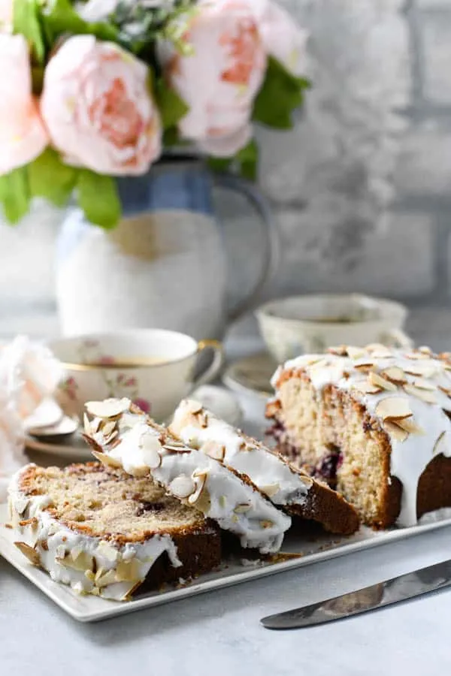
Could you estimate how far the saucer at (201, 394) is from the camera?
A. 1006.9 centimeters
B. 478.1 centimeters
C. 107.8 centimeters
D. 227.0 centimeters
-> C
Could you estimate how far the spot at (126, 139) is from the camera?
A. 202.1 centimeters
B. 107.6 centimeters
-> B
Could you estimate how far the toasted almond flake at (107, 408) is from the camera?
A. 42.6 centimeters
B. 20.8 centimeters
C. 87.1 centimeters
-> C
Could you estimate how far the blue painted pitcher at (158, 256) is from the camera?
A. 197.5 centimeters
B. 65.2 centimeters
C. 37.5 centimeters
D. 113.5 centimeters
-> D
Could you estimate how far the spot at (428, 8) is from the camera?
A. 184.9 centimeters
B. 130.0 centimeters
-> B
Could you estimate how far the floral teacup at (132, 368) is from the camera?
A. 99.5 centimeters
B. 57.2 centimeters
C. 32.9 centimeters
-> A
